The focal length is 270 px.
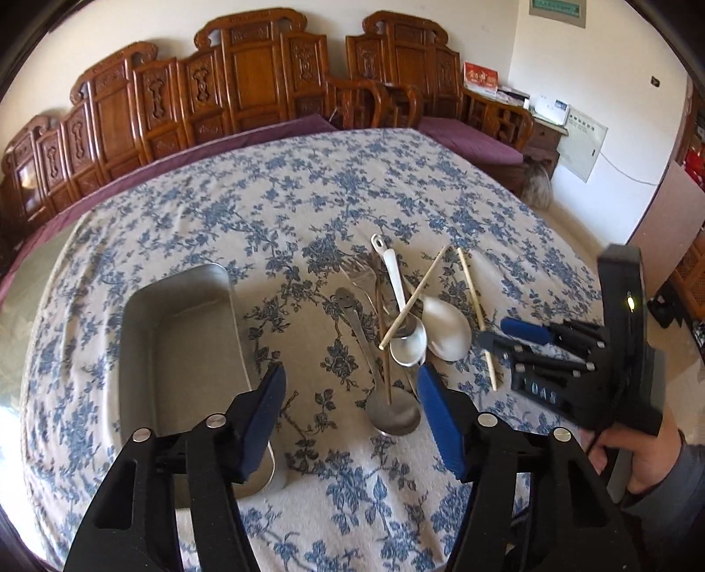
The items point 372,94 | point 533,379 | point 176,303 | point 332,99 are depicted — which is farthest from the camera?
point 332,99

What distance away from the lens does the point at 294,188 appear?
1.389 feet

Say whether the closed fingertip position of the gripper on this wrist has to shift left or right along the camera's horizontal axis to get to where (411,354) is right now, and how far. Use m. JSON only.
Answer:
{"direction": "right", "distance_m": 0.051}

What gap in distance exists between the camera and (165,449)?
0.205ft

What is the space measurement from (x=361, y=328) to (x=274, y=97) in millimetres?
1230

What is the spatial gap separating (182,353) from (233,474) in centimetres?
21.9

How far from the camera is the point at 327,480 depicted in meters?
0.175

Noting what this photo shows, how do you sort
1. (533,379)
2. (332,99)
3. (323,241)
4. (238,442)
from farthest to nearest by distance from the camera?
(332,99) → (323,241) → (533,379) → (238,442)

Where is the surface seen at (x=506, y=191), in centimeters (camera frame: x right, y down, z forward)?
(32.7, -22.9, 47.2)

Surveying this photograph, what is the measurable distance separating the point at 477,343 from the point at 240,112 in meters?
1.293

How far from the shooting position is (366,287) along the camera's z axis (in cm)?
29.4

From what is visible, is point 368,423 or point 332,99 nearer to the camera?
point 368,423

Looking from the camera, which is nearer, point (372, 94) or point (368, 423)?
point (368, 423)

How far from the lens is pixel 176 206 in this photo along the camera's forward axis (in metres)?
0.402

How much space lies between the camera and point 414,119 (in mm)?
735

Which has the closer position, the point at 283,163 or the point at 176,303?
the point at 176,303

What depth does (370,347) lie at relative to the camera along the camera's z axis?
249 millimetres

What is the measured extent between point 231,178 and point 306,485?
518 millimetres

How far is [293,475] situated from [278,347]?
0.118m

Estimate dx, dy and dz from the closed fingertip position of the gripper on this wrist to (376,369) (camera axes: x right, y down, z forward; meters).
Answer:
(0.022, 0.027, 0.104)

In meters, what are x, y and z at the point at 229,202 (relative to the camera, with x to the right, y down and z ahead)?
(-0.205, -0.162, 0.400)

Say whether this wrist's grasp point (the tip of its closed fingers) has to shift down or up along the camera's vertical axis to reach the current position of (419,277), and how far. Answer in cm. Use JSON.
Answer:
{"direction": "up", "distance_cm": 6.0}

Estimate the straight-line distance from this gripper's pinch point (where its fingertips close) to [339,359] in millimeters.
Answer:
112

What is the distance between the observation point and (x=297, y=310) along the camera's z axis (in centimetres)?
27.3

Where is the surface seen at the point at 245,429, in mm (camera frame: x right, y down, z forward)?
(-34, 41, 75)

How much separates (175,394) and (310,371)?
13.5cm

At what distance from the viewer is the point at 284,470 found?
6.56 inches
